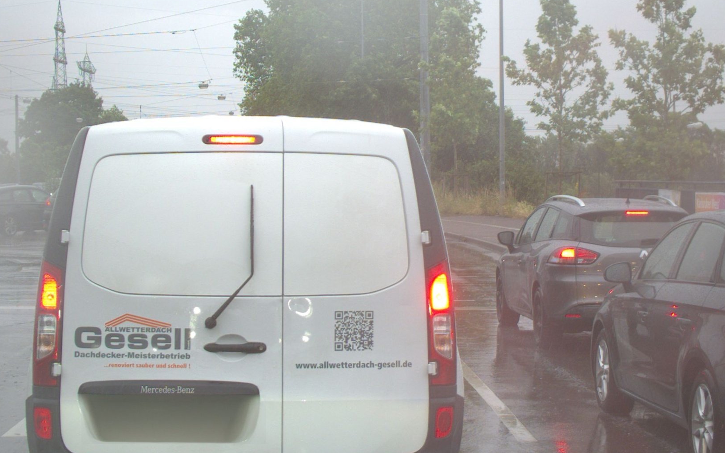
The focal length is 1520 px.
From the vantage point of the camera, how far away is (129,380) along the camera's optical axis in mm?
5733

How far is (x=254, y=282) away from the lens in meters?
5.76

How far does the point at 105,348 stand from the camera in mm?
5830

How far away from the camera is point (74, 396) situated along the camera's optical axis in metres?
5.76

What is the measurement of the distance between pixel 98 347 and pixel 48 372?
0.23m

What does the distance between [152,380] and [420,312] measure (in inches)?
41.3

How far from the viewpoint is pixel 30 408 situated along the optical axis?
18.9ft

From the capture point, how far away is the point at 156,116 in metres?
5.81

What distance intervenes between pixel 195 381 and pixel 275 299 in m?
0.42

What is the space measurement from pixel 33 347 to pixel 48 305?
6.7 inches

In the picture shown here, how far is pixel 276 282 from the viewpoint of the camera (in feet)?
18.9

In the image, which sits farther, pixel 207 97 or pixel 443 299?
pixel 443 299

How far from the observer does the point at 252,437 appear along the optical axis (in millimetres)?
5730

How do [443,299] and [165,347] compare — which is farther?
[443,299]

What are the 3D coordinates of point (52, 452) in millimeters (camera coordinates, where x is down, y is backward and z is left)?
(848, -5733, 1170)

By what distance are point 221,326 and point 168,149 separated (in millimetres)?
701

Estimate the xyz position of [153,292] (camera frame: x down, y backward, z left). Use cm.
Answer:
(25, -576, 79)

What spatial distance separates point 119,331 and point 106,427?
363 mm

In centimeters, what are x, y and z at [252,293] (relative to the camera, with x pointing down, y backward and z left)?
(25, -574, 42)

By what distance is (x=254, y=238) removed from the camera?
5761 millimetres
